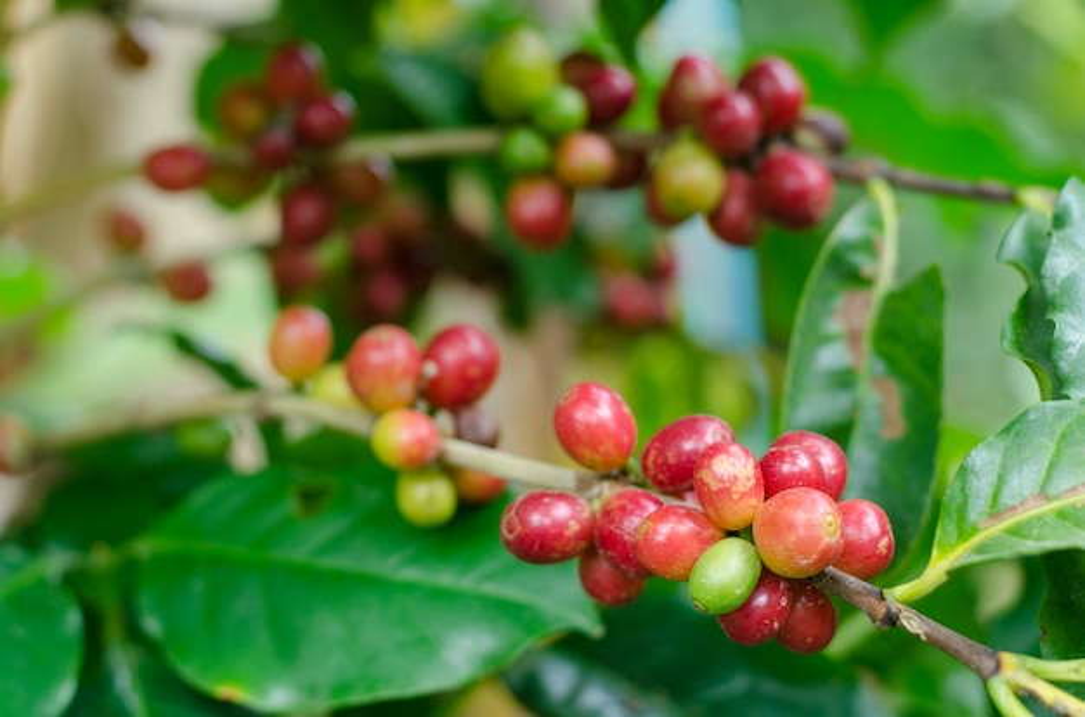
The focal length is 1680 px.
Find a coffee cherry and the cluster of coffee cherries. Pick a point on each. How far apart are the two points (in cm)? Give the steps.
Coffee cherry: at (546, 527), depth ≈ 27.1 cm
Cluster of coffee cherries: at (706, 522), depth ≈ 25.3 cm
Offset in the image plane ≈ 2.4 cm
Depth offset = 27.1 - 25.3 = 1.8 cm
Total distance = √(offset in the image plane² + depth offset²) = √(2.4² + 1.8²) = 3.0 cm
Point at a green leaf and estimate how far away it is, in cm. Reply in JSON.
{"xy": [338, 593], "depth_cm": 32.8}
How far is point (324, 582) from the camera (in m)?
0.331
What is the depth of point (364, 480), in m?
0.348
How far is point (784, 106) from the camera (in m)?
0.354
